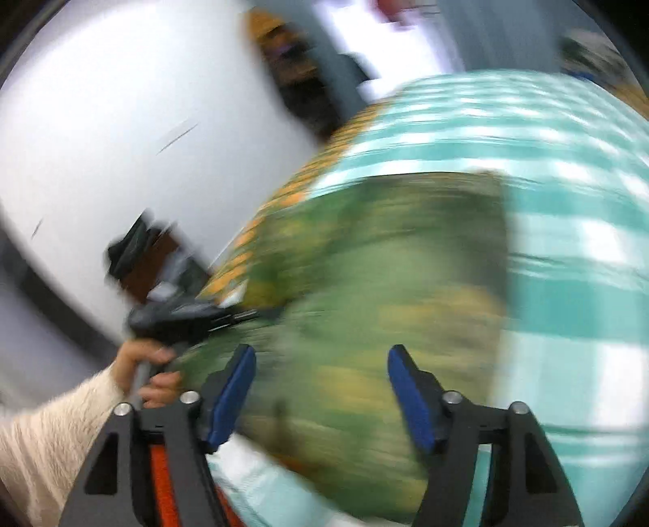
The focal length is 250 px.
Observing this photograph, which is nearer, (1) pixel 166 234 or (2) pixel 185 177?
(1) pixel 166 234

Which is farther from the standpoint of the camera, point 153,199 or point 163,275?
point 153,199

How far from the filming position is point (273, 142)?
2.00 metres

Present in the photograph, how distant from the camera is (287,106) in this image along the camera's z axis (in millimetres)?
1950

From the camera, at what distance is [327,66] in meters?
1.75

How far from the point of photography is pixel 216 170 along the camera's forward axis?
5.407 ft

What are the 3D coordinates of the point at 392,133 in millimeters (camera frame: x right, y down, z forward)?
(203, -419, 606)

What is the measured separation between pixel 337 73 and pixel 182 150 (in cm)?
163.2

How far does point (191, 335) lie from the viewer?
0.723ft

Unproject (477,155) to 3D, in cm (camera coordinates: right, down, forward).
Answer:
(29.6, -23.8, 36.3)

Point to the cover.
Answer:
[576, 252]

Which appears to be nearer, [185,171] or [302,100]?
[185,171]

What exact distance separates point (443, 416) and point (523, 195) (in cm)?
35.2

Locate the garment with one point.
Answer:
(378,292)

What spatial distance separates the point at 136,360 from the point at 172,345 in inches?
1.75

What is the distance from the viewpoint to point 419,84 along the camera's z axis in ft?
3.47

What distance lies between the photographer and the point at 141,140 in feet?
3.74

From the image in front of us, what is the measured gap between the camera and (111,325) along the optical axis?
1.11 m

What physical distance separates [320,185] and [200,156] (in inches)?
58.58
